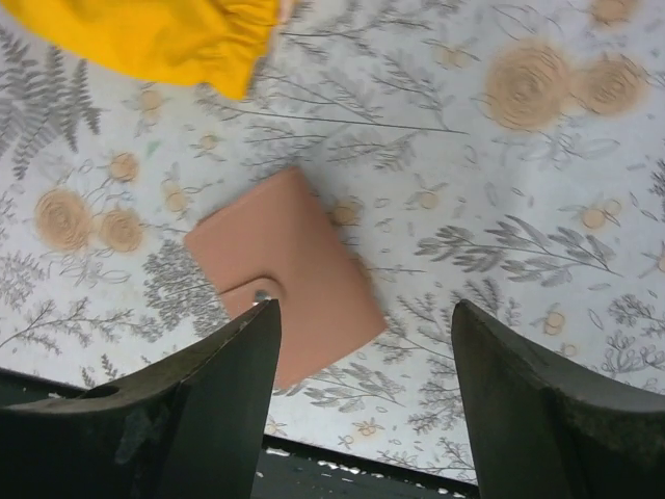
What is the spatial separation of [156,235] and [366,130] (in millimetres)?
145

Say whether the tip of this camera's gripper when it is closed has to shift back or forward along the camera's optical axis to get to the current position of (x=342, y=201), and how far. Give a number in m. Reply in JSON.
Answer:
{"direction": "forward", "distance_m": 0.110}

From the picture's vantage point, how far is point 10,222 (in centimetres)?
30.8

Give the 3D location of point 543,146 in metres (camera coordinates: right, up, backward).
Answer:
(0.113, 0.055, -0.231)

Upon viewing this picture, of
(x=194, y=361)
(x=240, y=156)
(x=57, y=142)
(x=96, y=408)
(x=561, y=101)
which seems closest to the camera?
(x=96, y=408)

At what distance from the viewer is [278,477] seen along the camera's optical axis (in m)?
0.299

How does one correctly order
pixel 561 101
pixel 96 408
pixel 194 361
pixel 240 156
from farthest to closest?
pixel 240 156 → pixel 561 101 → pixel 194 361 → pixel 96 408

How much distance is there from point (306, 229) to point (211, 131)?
0.083m

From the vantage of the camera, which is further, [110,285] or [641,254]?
[110,285]

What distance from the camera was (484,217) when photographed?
0.799ft

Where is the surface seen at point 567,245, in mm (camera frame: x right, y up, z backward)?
(129, 2, -237)

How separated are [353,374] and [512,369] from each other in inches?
7.86

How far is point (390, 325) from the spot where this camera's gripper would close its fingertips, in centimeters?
12.2

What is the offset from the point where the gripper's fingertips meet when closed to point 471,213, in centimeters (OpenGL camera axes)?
(6.6, 4.0, -9.6)

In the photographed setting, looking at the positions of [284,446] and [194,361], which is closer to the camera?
[194,361]

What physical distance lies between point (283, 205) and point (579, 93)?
166 mm

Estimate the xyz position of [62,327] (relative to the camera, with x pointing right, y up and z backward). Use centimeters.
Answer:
(-18.1, -5.3, -31.4)

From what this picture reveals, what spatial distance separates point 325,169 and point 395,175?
0.040 metres

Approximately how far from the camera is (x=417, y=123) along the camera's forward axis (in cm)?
24.3

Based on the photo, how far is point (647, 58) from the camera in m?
0.213

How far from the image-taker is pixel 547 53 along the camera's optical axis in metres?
0.223

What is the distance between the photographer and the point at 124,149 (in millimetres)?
282

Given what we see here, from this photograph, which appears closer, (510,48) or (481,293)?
(510,48)

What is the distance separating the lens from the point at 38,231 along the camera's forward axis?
0.305 m

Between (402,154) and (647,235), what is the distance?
5.47 inches

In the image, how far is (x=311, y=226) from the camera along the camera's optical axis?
0.246 metres

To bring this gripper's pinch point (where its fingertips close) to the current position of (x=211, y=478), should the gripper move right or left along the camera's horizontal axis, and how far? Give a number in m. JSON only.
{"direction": "left", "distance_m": 0.034}
